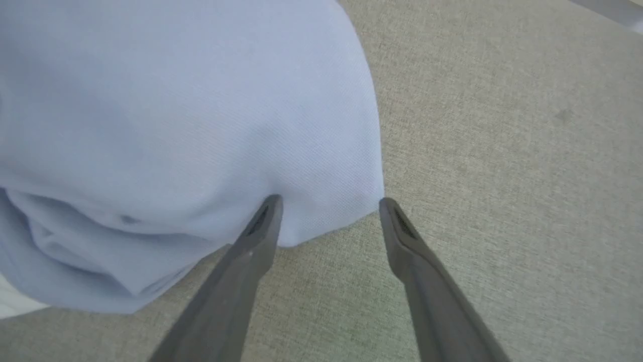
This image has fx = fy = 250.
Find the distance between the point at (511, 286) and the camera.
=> 12.1cm
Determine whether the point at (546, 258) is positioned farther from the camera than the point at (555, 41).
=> no
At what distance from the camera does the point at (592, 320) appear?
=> 12.1cm
